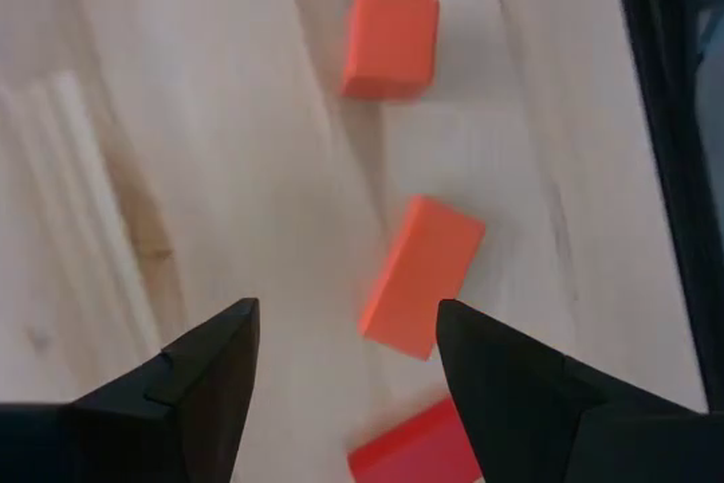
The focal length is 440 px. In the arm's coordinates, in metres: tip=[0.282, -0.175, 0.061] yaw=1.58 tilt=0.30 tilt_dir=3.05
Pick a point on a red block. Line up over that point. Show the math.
Red block: at (423, 454)
Going straight down, the gripper lands at: (336, 282)
Error right in the image ≈ 0.035 m
Error up in the image ≈ -0.071 m
Image right, in the arm's axes = (cos(yaw), sin(yaw)) = (cos(1.58), sin(1.58)) = (-0.009, 1.000)
Image up, in the arm's axes = (-sin(yaw), cos(yaw)) = (-1.000, -0.009)
Move = error right × image right + error up × image up = 0.035 × (-0.009, 1.000) + (-0.071) × (-1.000, -0.009) = (0.071, 0.036) m
Target = tip + move = (0.282, -0.175) + (0.071, 0.036) = (0.353, -0.139) m
Distance to move = √(0.071² + 0.036²) = 0.080 m
Lined up to begin with (within 0.02 m)? 0.080 ≥ 0.02, so no
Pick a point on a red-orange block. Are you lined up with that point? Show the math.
Red-orange block: at (437, 243)
Going straight down, the gripper lands at: (336, 282)
Error right in the image ≈ 0.037 m
Error up in the image ≈ 0.017 m
Image right, in the arm's axes = (cos(yaw), sin(yaw)) = (cos(1.58), sin(1.58)) = (-0.009, 1.000)
Image up, in the arm's axes = (-sin(yaw), cos(yaw)) = (-1.000, -0.009)
Move = error right × image right + error up × image up = 0.037 × (-0.009, 1.000) + 0.017 × (-1.000, -0.009) = (-0.017, 0.037) m
Target = tip + move = (0.282, -0.175) + (-0.017, 0.037) = (0.265, -0.138) m
Distance to move = √((-0.017)² + 0.037²) = 0.041 m
Lined up (within 0.02 m)? 0.041 ≥ 0.02, so no
